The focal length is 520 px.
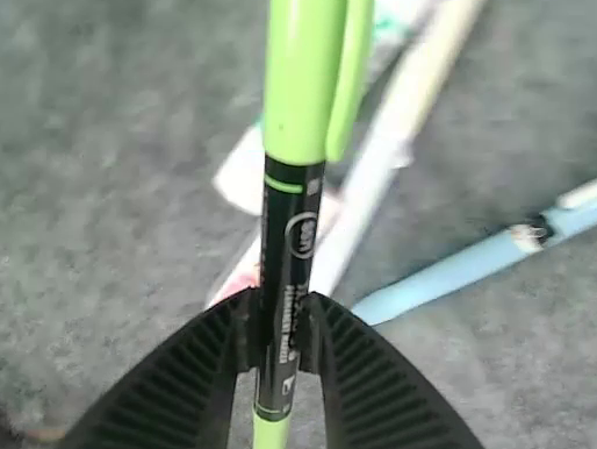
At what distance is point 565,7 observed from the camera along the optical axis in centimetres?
15.2

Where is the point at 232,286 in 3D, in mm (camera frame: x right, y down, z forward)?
(-22, 21, 175)

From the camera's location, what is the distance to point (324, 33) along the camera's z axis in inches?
3.38

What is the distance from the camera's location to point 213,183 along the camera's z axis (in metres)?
0.176

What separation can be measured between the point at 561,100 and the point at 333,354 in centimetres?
11.3

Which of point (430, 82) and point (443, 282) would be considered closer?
point (430, 82)

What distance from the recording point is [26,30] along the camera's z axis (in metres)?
0.159

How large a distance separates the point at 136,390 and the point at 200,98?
0.099m

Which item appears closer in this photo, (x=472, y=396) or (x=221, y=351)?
(x=221, y=351)

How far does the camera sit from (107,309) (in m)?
0.198

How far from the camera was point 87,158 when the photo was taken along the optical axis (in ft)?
0.571

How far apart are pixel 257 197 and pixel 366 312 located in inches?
2.49

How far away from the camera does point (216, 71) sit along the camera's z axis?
6.37 inches

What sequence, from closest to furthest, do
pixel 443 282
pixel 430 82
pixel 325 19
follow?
pixel 325 19
pixel 430 82
pixel 443 282

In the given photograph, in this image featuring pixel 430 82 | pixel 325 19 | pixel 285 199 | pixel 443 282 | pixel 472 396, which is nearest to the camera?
pixel 325 19

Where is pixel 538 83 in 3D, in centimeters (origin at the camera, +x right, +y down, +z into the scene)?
(7.4, -4.4, 16.0)

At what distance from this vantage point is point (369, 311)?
0.190 meters

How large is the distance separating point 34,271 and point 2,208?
0.081 feet

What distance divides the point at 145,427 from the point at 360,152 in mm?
110

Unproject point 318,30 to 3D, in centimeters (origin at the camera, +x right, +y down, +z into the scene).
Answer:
(0.3, -3.2, 8.6)

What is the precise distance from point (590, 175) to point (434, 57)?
0.070m

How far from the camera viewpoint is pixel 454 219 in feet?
0.587

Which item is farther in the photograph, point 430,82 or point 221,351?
point 430,82
